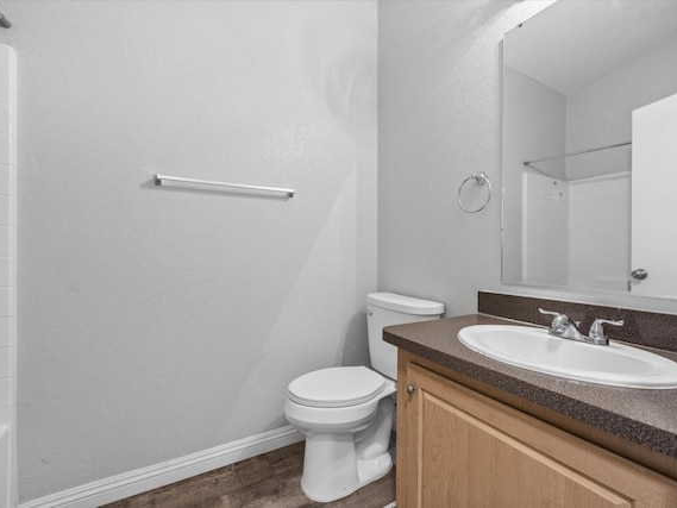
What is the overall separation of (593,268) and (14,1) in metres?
2.19

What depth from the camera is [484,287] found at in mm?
1332

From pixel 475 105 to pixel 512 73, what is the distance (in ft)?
0.56

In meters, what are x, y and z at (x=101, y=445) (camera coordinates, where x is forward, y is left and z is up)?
(1.30, 0.95, -0.77)

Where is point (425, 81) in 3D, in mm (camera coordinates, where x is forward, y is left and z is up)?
(1596, -442, 873)

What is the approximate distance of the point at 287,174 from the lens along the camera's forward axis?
1669mm

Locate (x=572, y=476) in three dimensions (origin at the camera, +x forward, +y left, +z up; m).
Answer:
(0.59, -0.44, -0.42)

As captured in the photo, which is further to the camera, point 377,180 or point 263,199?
point 377,180

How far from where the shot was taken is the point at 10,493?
114cm

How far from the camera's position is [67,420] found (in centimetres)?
125

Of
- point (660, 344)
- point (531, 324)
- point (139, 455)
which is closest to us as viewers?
point (660, 344)

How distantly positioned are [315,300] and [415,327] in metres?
0.78

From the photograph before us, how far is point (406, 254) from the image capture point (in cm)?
173

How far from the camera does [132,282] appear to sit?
1.35 m

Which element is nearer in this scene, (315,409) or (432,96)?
(315,409)

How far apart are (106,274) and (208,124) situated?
30.6 inches

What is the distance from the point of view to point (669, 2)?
889mm

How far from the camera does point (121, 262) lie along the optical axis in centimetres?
133

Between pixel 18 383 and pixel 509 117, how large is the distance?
6.89ft

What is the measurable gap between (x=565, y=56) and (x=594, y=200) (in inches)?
21.5

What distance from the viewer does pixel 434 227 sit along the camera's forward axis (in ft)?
5.09

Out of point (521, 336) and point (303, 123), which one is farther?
point (303, 123)

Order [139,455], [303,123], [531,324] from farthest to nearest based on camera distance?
[303,123], [139,455], [531,324]
